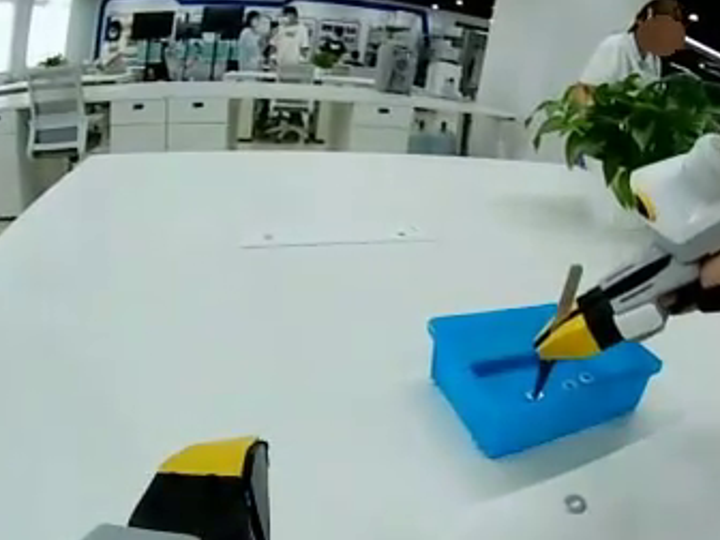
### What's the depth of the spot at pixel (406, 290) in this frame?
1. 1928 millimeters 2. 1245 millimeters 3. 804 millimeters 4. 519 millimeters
4

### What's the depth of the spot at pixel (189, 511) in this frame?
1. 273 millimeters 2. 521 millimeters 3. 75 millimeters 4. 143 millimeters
3

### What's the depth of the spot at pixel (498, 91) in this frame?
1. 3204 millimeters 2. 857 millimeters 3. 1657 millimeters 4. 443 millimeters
1

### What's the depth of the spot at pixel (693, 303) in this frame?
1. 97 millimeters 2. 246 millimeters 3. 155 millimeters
2

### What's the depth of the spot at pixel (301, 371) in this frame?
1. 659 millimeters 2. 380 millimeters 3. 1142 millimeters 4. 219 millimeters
2

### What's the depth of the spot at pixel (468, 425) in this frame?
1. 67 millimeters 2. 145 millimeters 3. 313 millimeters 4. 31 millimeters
3

